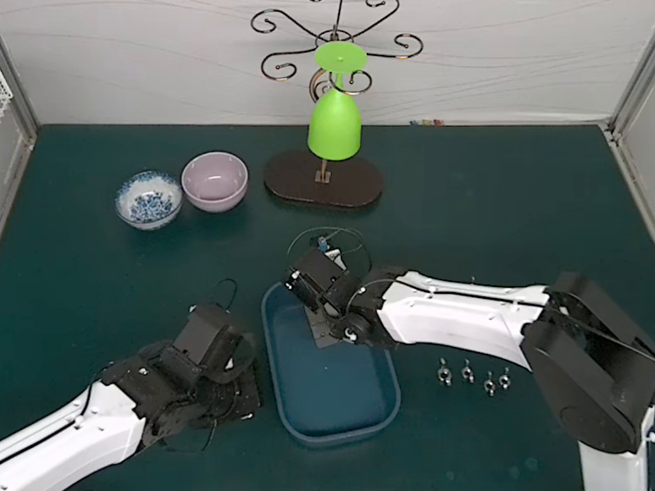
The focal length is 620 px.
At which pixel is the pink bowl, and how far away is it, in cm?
(215, 180), 110.5 cm
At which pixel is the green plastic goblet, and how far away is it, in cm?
(335, 128), 94.2 cm
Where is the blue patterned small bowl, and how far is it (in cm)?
(151, 199), 110.7 cm
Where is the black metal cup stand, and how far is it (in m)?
(297, 177), 1.126 m
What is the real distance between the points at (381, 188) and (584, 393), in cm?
66.9
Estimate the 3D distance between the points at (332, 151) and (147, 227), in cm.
34.1
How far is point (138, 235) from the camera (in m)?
1.073
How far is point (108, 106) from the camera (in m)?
1.233
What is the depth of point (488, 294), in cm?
58.2
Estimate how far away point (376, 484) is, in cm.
83.0
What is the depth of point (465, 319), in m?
0.577
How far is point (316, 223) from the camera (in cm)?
111.3
